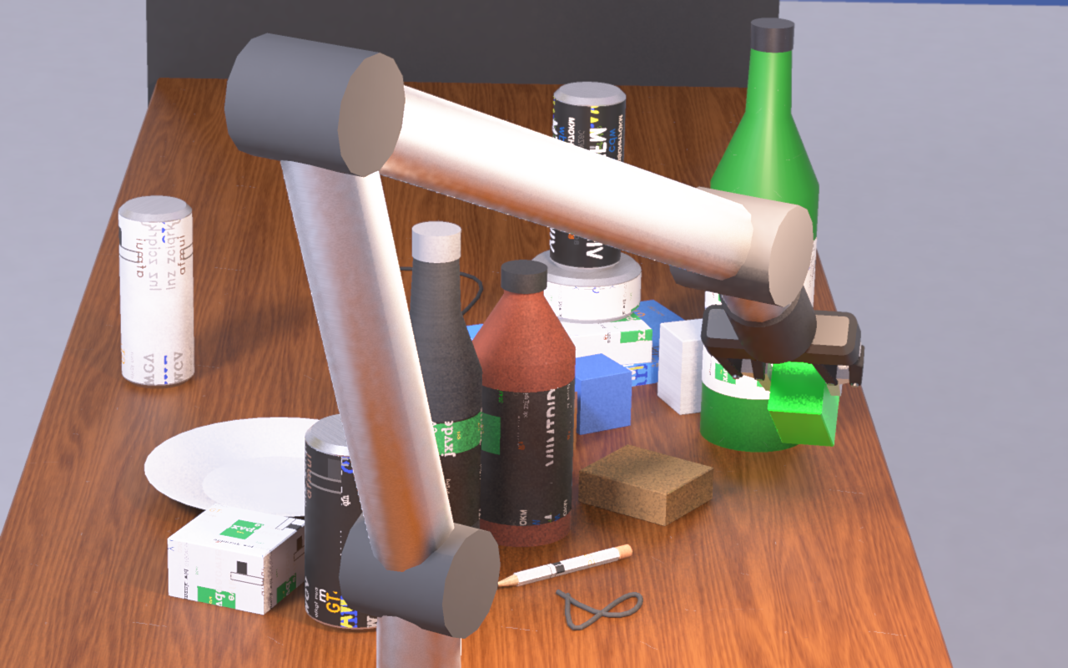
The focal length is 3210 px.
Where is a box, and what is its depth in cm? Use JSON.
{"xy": [646, 484], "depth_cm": 214.2}
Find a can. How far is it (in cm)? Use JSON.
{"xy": [156, 291], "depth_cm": 232.7}
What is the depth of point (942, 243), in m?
5.203
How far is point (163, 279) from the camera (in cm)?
232.4
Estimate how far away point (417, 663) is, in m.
1.662
